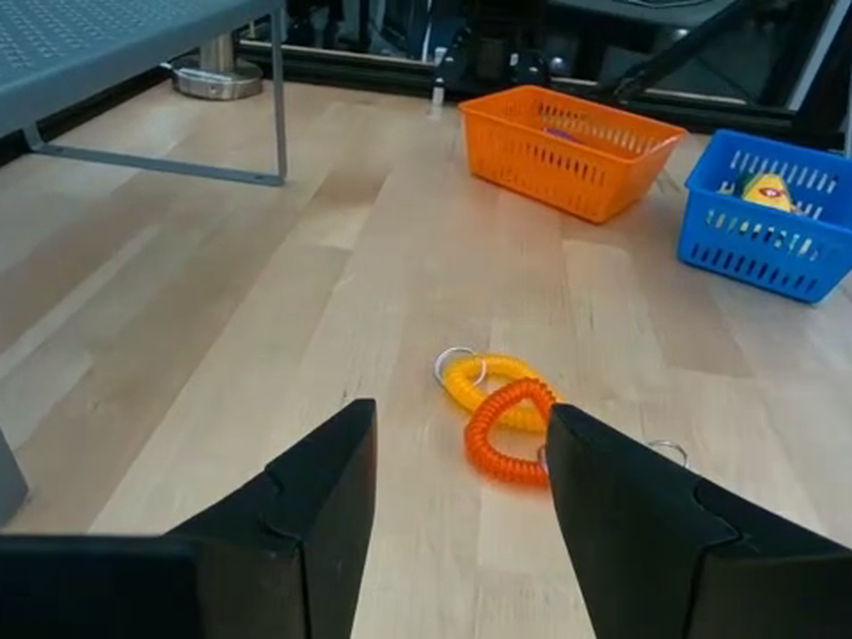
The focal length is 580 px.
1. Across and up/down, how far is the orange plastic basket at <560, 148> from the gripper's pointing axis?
right: 10.6 centimeters, up: 3.3 centimeters
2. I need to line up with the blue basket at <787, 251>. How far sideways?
right: 22.4 centimeters
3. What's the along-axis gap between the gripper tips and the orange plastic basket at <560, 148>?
35.5 centimeters
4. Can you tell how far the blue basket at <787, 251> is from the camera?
35.0 centimeters
